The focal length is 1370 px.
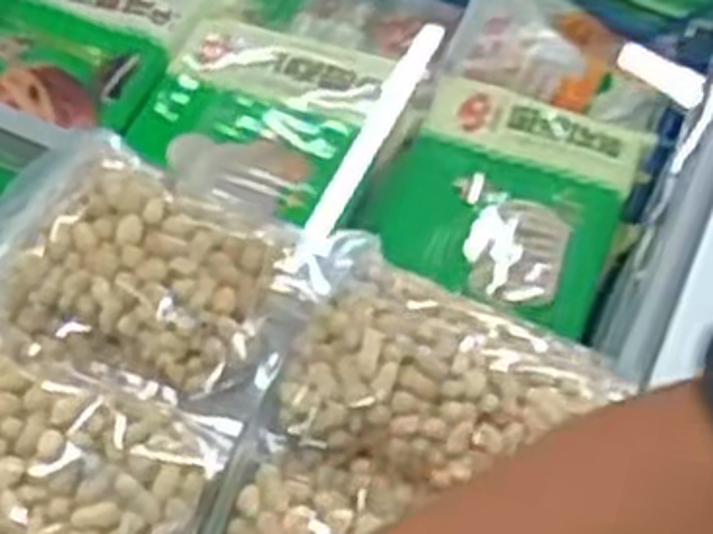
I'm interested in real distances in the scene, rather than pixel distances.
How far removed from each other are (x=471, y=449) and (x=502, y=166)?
1.217 ft

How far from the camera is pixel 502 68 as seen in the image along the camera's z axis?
1.322 m

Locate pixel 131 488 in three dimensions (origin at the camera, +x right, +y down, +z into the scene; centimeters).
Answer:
(-12.5, 12.2, 74.9)

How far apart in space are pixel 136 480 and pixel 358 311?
7.34 inches

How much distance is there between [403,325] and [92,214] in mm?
205

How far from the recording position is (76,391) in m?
0.778

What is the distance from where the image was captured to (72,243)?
2.773 ft

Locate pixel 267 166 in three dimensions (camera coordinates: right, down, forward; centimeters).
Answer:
(-7.6, -8.3, 113.8)

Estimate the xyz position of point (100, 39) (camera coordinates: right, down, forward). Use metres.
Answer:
(-0.225, -0.199, 1.185)

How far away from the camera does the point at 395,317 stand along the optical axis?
2.756 feet

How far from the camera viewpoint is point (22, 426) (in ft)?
2.475

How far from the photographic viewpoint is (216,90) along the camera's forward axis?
120.2 centimetres

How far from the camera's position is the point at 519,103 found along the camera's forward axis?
117.1 centimetres

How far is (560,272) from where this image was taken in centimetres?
109.5

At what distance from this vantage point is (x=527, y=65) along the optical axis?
4.304 feet
